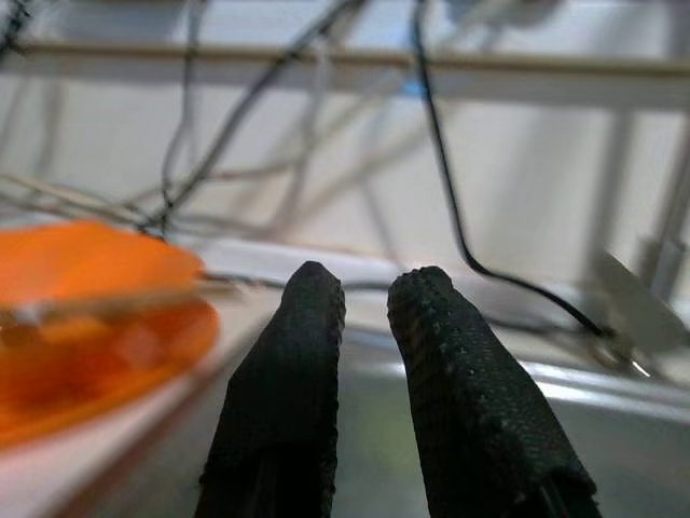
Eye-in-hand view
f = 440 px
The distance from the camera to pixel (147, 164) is 41.5 centimetres.
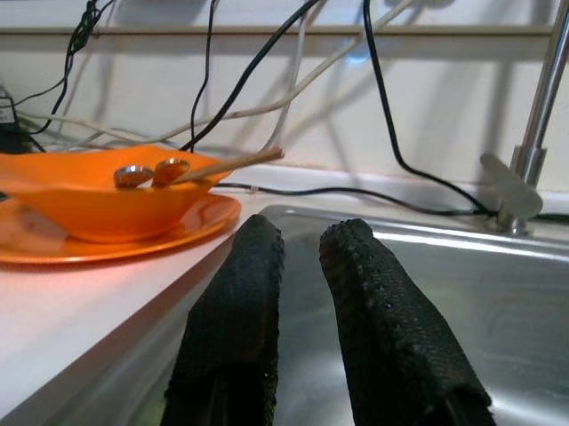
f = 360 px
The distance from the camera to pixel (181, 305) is 21.4 centimetres.
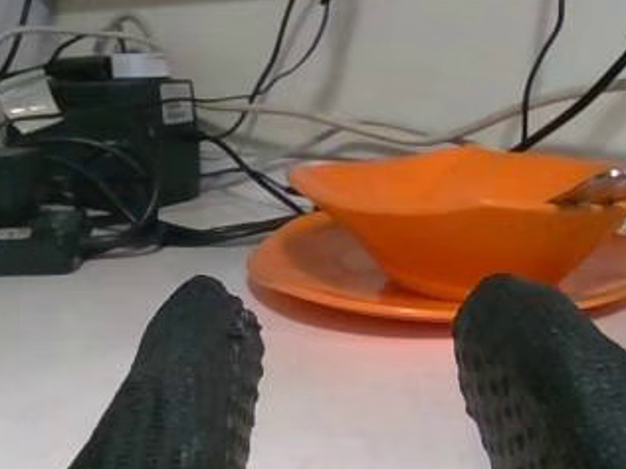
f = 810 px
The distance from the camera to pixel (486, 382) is 9.0 centimetres.
